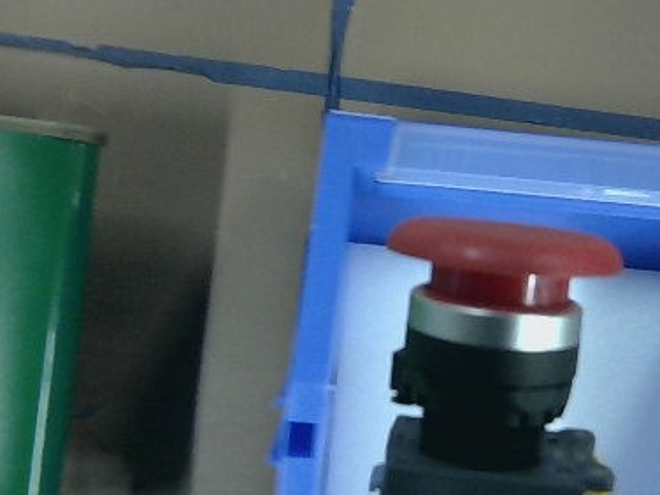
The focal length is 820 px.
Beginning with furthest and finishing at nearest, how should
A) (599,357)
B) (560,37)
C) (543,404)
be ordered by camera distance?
1. (560,37)
2. (599,357)
3. (543,404)

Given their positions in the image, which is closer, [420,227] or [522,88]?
[420,227]

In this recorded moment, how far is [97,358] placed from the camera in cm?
37.0

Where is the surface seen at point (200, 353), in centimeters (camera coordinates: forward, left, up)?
(36.9, 5.7, -4.8)

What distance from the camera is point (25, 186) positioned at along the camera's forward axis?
304 millimetres

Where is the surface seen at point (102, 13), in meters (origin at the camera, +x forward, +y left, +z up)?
(0.371, 0.099, 0.103)

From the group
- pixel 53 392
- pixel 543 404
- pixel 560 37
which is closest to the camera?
pixel 543 404

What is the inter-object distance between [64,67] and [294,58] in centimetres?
10.1

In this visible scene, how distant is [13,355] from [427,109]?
0.199 meters

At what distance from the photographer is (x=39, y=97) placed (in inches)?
14.64

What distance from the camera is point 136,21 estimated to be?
370 millimetres

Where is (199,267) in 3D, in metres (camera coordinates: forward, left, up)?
(0.369, 0.058, -0.009)

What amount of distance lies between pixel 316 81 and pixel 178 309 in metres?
0.119

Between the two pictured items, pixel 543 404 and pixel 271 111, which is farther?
pixel 271 111

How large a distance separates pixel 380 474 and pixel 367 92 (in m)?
0.247

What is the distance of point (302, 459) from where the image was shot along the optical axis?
0.755 feet

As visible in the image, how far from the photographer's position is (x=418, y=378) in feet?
0.459

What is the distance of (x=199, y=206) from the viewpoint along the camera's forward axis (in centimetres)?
36.9

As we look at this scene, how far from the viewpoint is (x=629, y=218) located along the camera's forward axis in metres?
0.302

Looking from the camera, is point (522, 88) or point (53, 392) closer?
point (53, 392)

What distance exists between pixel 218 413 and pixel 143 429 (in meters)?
0.034

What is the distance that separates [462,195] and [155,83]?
0.153m

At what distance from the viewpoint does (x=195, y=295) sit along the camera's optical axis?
0.369 metres
